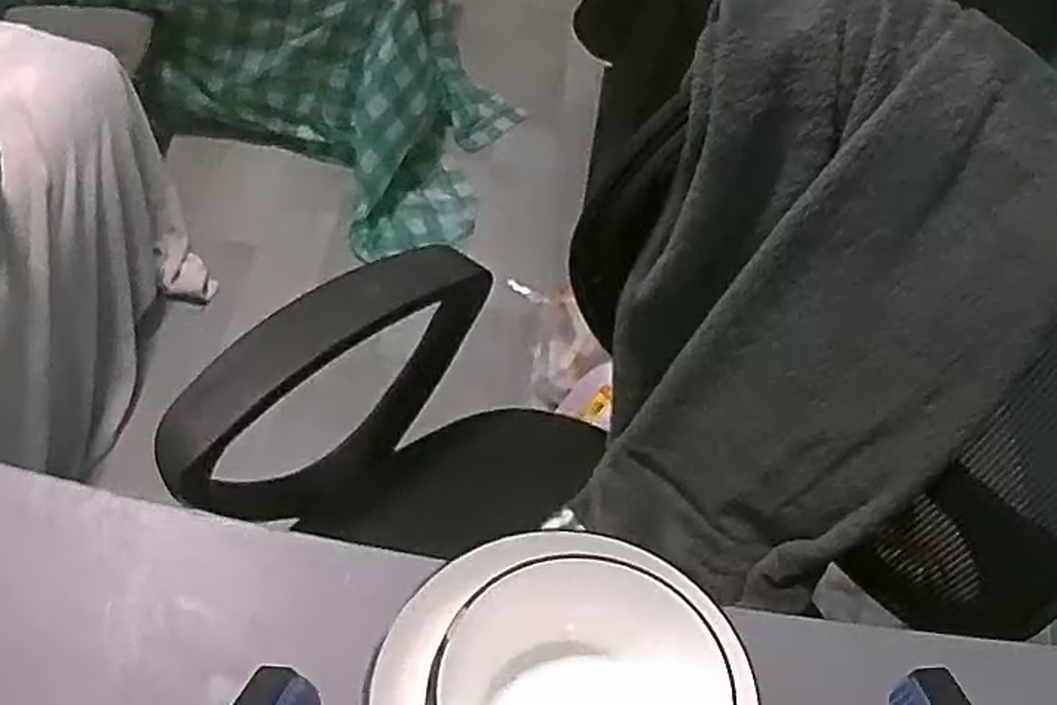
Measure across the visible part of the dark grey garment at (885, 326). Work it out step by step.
Real span ≈ 24.4 cm
Edges: (667, 205), (1003, 392)
Apparent span = √((1003 − 667)² + (392 − 205)²) = 385 px
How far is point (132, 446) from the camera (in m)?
1.099
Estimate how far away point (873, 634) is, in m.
0.470
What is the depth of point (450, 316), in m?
0.676
